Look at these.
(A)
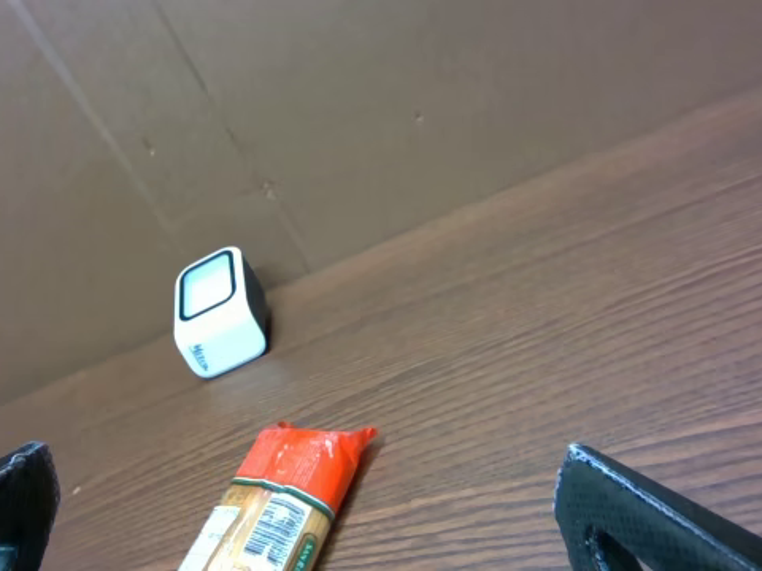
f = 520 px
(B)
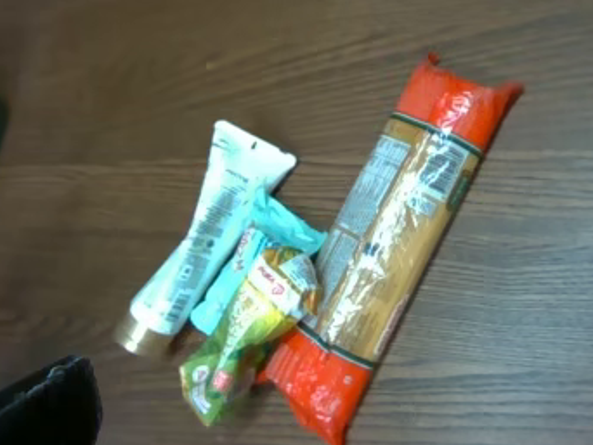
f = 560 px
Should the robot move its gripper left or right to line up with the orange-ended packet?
right

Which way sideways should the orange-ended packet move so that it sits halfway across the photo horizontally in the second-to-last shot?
right

